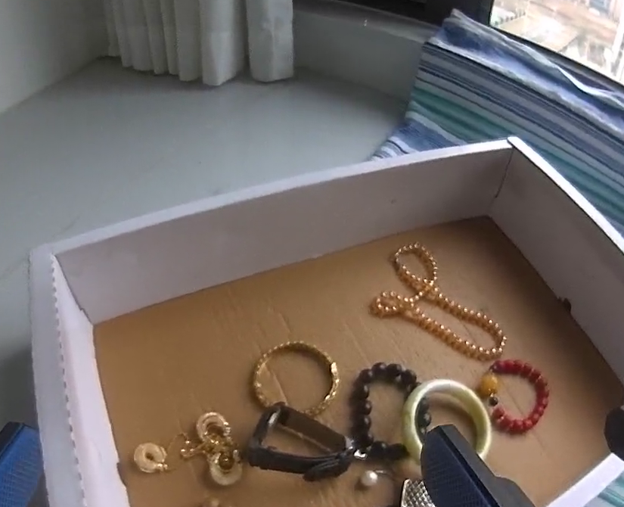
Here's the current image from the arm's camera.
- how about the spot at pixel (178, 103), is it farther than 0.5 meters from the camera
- yes
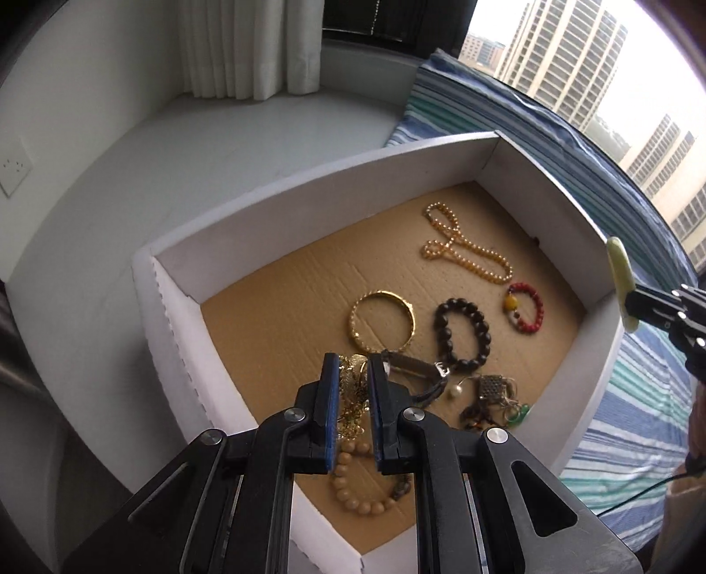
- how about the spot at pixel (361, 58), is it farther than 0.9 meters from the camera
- no
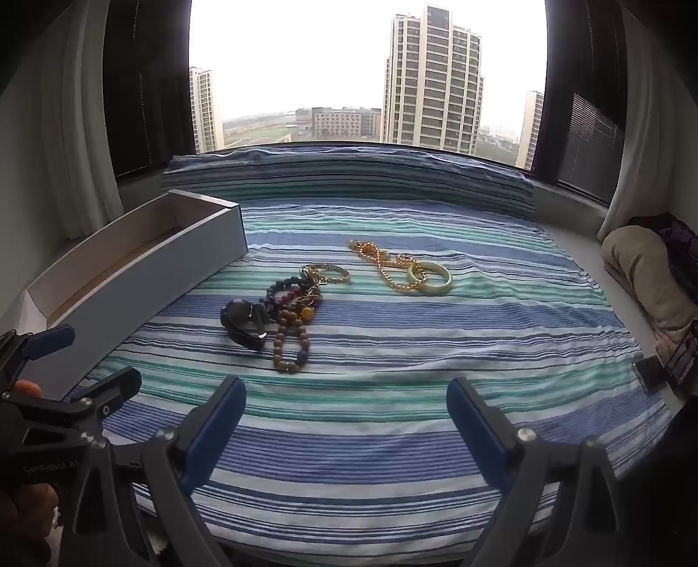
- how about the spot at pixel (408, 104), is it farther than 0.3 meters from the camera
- yes
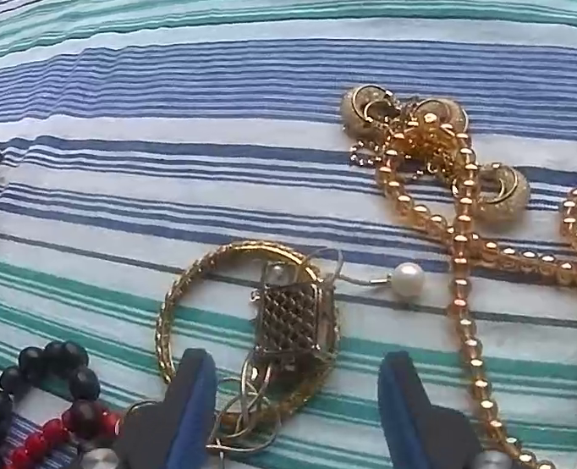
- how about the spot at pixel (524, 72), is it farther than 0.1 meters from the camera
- yes
